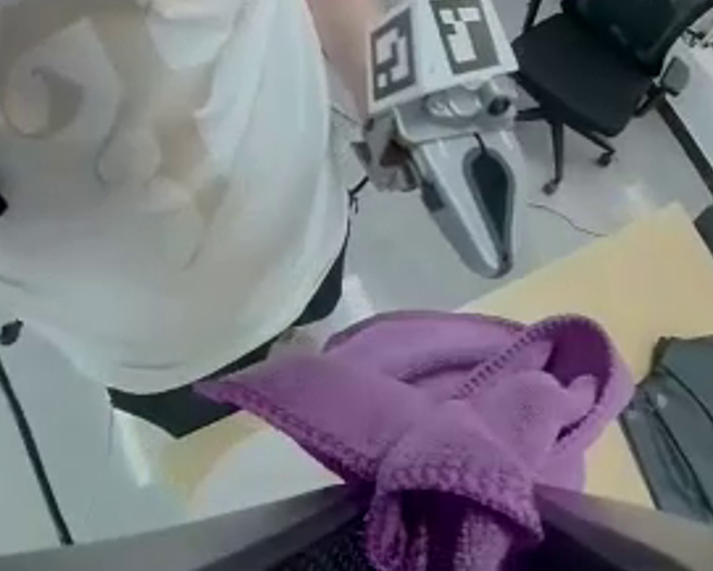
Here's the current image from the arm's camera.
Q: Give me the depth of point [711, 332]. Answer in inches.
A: 21 inches.
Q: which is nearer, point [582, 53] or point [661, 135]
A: Point [582, 53].
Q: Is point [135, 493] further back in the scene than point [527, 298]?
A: Yes.
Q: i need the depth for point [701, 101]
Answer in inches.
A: 57 inches.
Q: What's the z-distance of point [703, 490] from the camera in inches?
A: 17 inches.
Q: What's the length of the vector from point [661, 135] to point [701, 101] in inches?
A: 11 inches.
